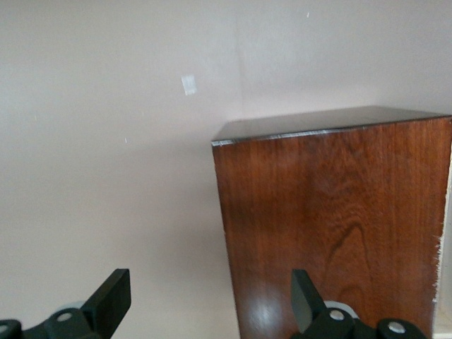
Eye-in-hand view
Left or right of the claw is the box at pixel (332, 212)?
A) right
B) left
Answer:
A)
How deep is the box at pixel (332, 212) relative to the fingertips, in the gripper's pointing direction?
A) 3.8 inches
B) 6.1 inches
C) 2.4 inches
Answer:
B)
